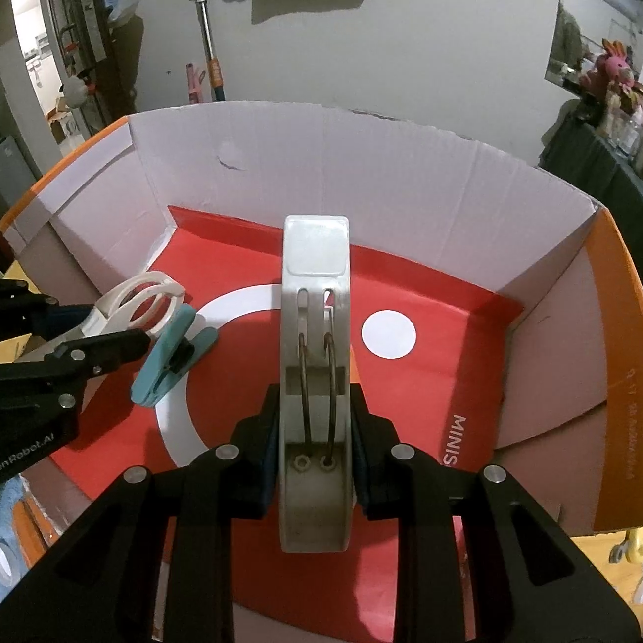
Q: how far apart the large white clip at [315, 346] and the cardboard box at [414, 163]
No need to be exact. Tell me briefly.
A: Just about 9 cm.
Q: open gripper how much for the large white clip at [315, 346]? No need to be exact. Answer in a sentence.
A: It measures about 2 cm.
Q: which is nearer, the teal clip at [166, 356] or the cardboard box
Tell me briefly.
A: the cardboard box
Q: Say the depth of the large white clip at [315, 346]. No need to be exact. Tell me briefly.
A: Roughly 10 cm.
